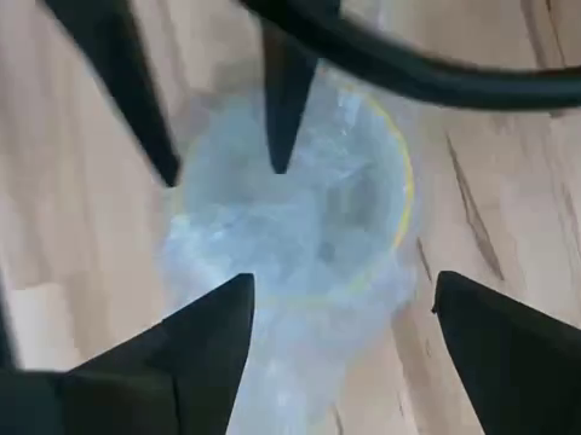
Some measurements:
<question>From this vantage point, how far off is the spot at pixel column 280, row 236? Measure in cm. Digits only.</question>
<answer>23.9</answer>
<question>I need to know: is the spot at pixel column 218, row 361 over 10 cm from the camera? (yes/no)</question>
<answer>No</answer>
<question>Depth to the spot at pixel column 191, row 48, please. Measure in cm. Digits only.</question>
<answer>25.2</answer>
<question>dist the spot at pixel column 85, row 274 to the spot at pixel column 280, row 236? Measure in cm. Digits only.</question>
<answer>12.4</answer>
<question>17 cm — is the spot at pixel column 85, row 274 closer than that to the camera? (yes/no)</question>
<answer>No</answer>
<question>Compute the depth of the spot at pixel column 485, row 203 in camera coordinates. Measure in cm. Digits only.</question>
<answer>24.4</answer>
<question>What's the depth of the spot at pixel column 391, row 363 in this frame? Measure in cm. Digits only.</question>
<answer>24.2</answer>
